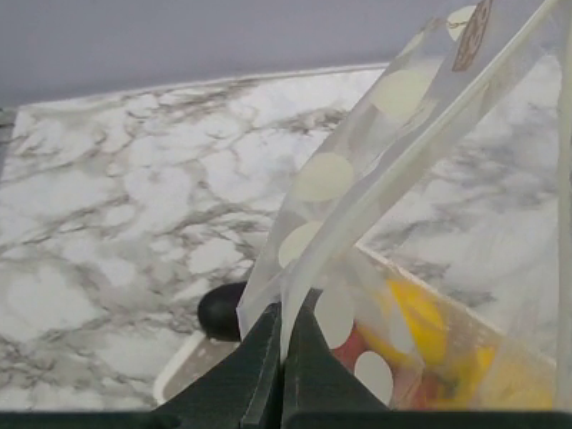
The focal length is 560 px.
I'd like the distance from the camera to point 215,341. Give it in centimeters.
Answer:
47.9 cm
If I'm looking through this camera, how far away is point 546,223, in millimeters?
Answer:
319 mm
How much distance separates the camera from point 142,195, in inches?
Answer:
25.8 in
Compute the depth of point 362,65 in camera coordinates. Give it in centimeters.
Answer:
72.5 cm
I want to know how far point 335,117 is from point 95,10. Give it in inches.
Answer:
11.8 in
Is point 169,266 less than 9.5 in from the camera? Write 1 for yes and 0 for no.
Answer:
0
